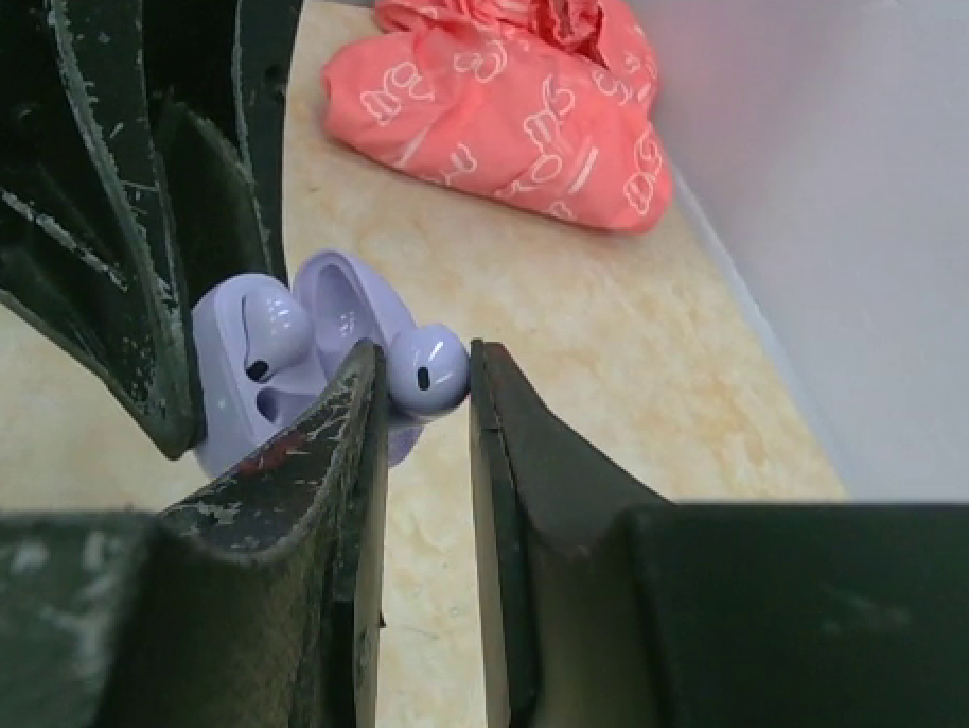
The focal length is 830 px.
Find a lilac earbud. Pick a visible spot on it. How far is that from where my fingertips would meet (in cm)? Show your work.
Where the fingertips would meet: pixel (439, 359), depth ≈ 14.9 cm
Lilac earbud: pixel (425, 357), depth ≈ 14.1 cm
Ahead = object depth - fingertip depth = 14.1 - 14.9 = -0.8 cm
Right of the fingertips ≈ -0.2 cm
Down from the fingertips ≈ -0.1 cm
Straight-line distance = √(ahead² + right² + down²) = √((-0.8)² + (-0.2)² + (-0.1)²) = 0.8 cm
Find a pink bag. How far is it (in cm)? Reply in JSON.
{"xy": [509, 81], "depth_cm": 62.6}
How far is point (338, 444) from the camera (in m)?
0.096
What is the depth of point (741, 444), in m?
0.646
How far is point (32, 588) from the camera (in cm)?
3.1
